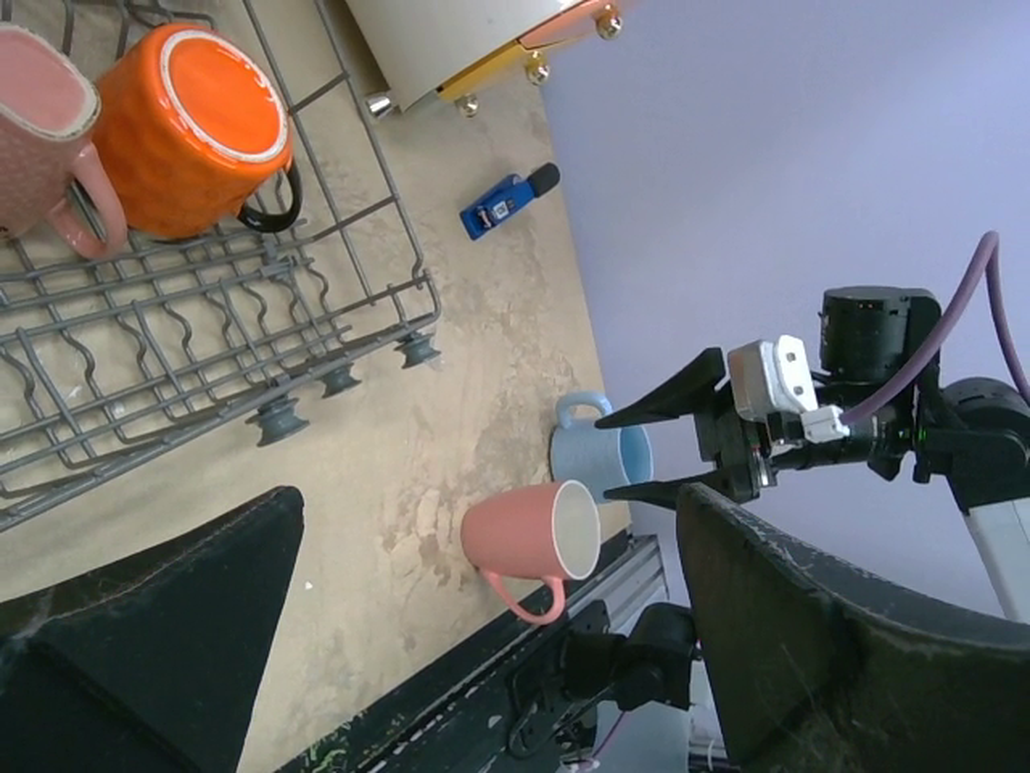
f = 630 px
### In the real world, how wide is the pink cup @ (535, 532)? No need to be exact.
about 12 cm

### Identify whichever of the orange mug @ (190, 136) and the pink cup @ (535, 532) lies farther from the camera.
the pink cup

